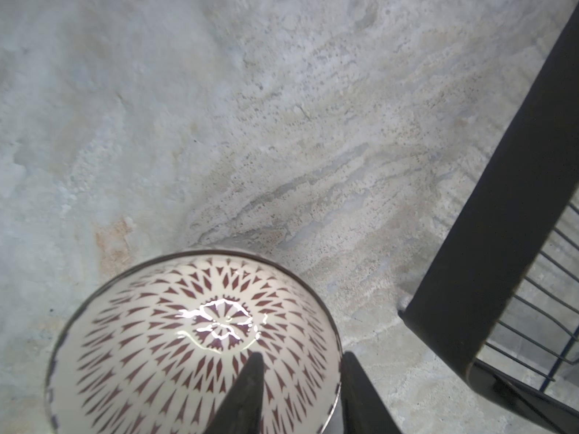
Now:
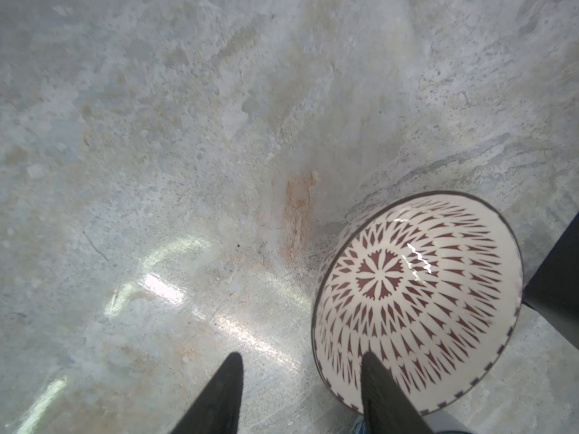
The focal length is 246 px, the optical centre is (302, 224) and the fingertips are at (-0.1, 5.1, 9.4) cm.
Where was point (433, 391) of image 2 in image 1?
out of view
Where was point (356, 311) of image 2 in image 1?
[199, 366]
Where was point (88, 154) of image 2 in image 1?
out of view
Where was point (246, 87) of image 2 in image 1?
[13, 136]
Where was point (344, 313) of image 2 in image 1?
[180, 372]
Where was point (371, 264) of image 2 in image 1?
[209, 313]
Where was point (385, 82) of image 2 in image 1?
[193, 107]
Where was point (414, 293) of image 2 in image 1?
[268, 338]
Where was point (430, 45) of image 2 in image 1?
[242, 57]
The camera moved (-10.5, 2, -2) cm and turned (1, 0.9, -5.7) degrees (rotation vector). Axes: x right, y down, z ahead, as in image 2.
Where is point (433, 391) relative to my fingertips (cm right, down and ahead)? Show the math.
Match in image 1: out of view, so can't triangulate
Depth ≈ 13.9 cm
Right of the camera ≈ 7.4 cm
Down from the camera ≈ 8.8 cm
Offset = (right, down, depth) - fingertips = (7.4, 8.8, 13.9) - (-0.1, 5.1, 9.4) = (7.5, 3.7, 4.5) cm
Between the fingers? no
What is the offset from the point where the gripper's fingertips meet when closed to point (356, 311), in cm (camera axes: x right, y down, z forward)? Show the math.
Match in image 1: (199, 366)
Lens distortion: small
Corrected for the turn = (199, 366) rotated by (-1, -0.9, 5.7) degrees = (179, 361)
Shift in x = 179 - 356 = -177 px
Pixels from centre = 179 - 302 = -123 px
Depth = (focal length × move right - pixels from centre × move ahead) / shift = (246 × (-10.5) - (-123) × (-2)) / (-177) = (-2583 - 246) / (-177) = -2829 / (-177) = 16.0 cm
Right of the camera ≈ 3.5 cm
Down from the camera ≈ 5.3 cm
Offset = (right, down, depth) - fingertips = (3.5, 5.3, 16.0) - (-0.1, 5.1, 9.4) = (3.6, 0.2, 6.6) cm
Between the fingers? no
